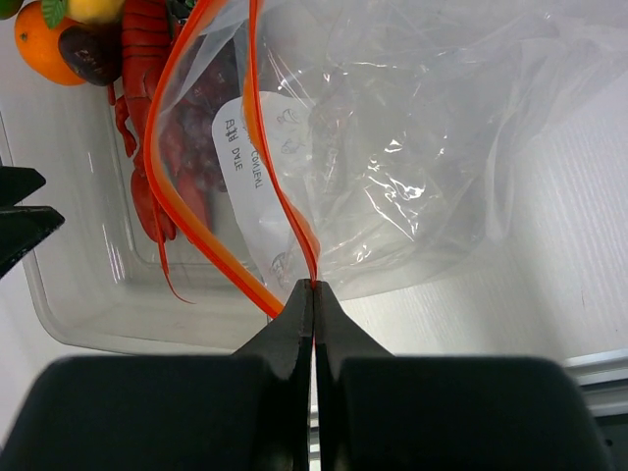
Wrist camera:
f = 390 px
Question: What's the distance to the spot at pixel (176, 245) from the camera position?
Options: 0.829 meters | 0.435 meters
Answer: 0.435 meters

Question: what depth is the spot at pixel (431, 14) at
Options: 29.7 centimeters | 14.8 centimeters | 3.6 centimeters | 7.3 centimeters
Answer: 29.7 centimeters

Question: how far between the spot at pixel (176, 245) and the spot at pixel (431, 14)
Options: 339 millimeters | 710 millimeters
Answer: 339 millimeters

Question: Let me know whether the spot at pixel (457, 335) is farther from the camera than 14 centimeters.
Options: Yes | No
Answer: Yes

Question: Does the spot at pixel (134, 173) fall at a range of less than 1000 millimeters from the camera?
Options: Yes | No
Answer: Yes

